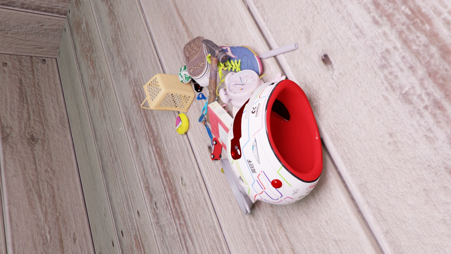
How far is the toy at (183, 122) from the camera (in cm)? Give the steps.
Opposite edges: (182, 112), (182, 134)
Physical span parallel to the image plane ≈ 9.4 cm
Span in pixels = 134 - 112 = 22 px
Focal length ≈ 320 px
Depth = focal length × physical span / span in pixels = 320 × 9.4 / 22 = 136.7 cm
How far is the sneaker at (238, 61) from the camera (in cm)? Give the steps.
Opposite edges: (218, 65), (262, 65)
Physical span parallel to the image plane ≈ 14.4 cm
Span in pixels = 262 - 218 = 44 px
Depth = focal length × physical span / span in pixels = 320 × 14.4 / 44 = 104.7 cm
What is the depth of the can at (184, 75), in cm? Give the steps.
Opposite edges: (180, 67), (187, 83)
Physical span parallel to the image plane ≈ 6.9 cm
Span in pixels = √((187 - 180)² + (83 - 67)²) = 17 px
Depth = focal length × physical span / span in pixels = 320 × 6.9 / 17 = 129.9 cm
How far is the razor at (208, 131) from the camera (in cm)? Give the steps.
Opposite edges: (200, 115), (212, 144)
Physical span parallel to the image plane ≈ 12.2 cm
Span in pixels = √((212 - 200)² + (144 - 115)²) = 31 px
Depth = focal length × physical span / span in pixels = 320 × 12.2 / 31 = 125.9 cm
